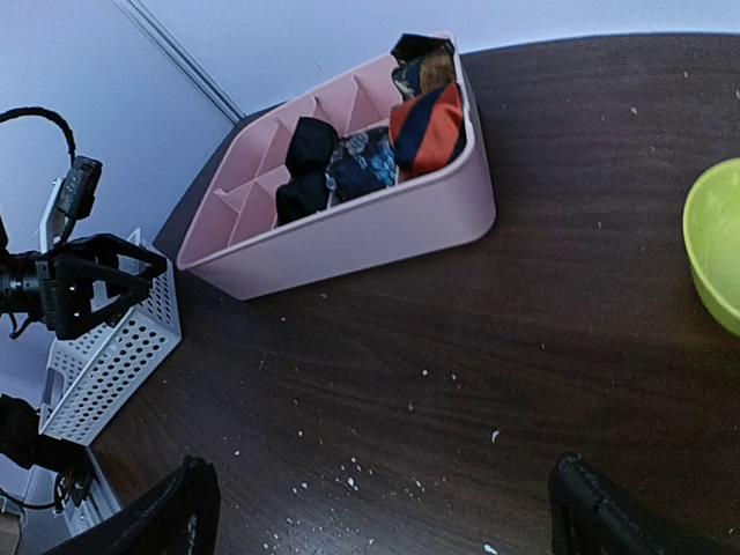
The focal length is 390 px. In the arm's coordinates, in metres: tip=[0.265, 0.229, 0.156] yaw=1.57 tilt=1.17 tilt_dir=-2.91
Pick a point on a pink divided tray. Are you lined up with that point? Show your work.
Pink divided tray: at (235, 248)
Spot straight below the gripper: (503, 511)
Offset right in the picture ≈ -0.164 m
Offset up in the picture ≈ 0.206 m
Picture right, in the arm's axes = (cos(yaw), sin(yaw)) = (cos(1.57), sin(1.57)) = (0.001, 1.000)
Picture up, in the arm's axes = (-sin(yaw), cos(yaw)) = (-1.000, 0.001)
Move = offset right × picture right + offset up × picture up = -0.164 × (0.001, 1.000) + 0.206 × (-1.000, 0.001) = (-0.206, -0.164) m
New position = tip + move = (0.265, 0.229) + (-0.206, -0.164) = (0.059, 0.065) m
Distance to move = √((-0.206)² + (-0.164)²) = 0.263 m
Lined up (within 0.02 m)? 0.263 ≥ 0.02, so no
